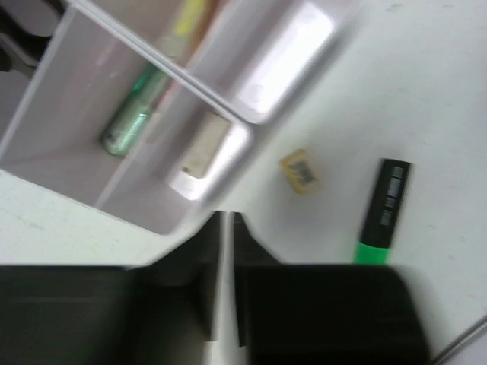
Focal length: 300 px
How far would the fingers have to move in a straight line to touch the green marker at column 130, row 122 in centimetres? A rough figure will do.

~13 cm

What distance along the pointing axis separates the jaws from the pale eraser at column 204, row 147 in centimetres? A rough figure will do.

~10 cm

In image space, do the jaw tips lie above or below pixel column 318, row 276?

above

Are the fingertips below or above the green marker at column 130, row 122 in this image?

below

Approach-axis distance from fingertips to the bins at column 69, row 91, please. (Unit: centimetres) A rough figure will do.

~6 cm

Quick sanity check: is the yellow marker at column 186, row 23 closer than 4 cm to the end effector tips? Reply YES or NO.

NO

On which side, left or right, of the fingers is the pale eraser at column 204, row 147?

left

